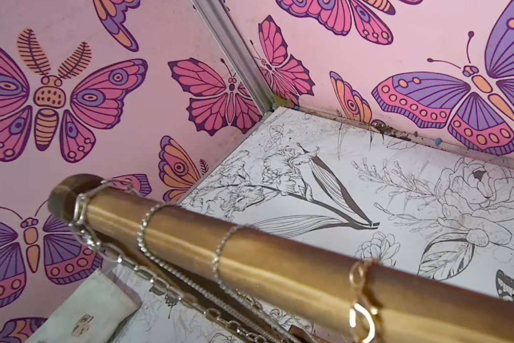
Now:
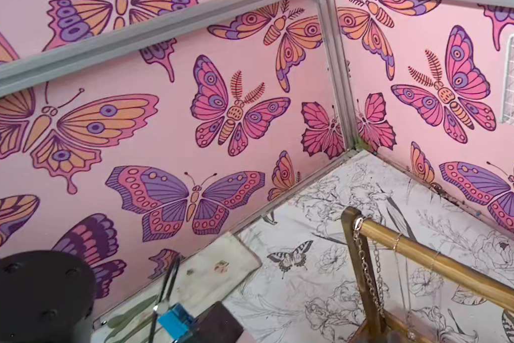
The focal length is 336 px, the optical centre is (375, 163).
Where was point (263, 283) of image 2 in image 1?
[141, 334]
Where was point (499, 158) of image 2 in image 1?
[442, 45]
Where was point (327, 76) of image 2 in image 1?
[197, 18]
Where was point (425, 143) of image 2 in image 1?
[345, 67]
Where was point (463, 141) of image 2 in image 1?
[388, 40]
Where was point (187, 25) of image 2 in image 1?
out of view
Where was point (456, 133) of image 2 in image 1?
[375, 32]
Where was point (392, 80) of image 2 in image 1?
out of view
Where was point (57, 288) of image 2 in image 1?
moved
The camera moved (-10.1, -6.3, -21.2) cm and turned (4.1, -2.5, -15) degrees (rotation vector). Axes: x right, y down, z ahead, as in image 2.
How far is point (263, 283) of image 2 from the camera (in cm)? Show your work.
Match in image 1: (141, 334)
Lens distortion: small, but non-square pixels can throw off triangulation
Depth by eye ~ 61.6 cm
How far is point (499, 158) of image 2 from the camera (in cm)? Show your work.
Match in image 1: (442, 45)
Lens distortion: small, but non-square pixels can throw off triangulation
Depth by eye ~ 59.6 cm
